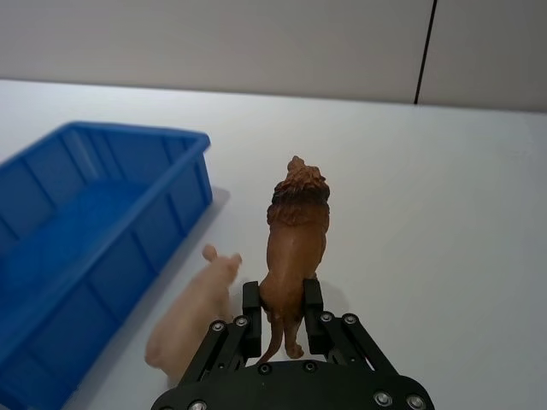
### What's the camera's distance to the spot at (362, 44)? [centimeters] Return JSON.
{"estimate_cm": 45.8}

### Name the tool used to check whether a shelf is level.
A spirit level is used to check whether a shelf is level.

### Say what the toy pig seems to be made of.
It seems to be made of plastic or rubber.

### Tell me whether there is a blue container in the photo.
Yes, there is.

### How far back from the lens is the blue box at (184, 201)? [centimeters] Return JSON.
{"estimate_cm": 30.1}

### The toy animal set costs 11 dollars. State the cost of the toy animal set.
The toy animal set costs 11 dollars.

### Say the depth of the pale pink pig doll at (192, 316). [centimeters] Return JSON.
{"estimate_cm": 19.5}

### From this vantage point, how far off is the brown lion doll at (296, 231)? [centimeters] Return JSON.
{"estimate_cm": 16.5}

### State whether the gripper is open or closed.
The gripper's fingers are apart, on either side of the lion figure, so it is at least partly open.

